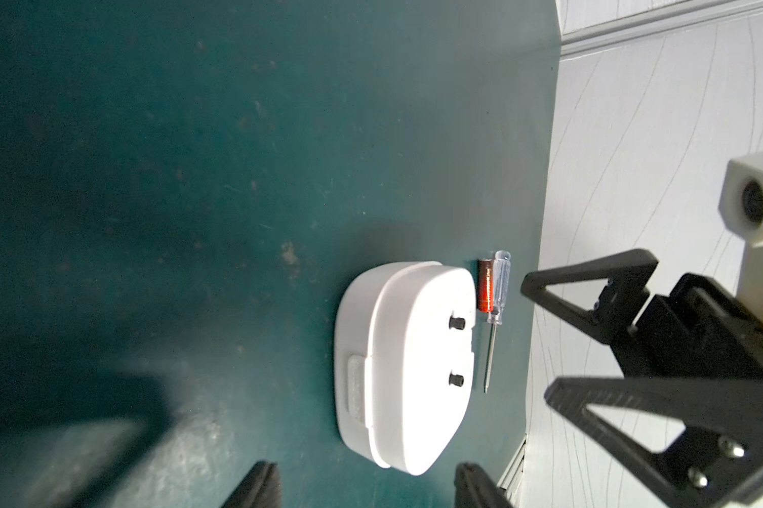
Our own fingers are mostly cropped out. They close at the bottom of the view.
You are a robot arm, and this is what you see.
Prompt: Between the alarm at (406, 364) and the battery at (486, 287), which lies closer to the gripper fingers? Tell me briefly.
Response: The alarm.

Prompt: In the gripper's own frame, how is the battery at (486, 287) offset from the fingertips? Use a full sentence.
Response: Move 11.2 cm to the right, 5.4 cm down and 22.8 cm forward.

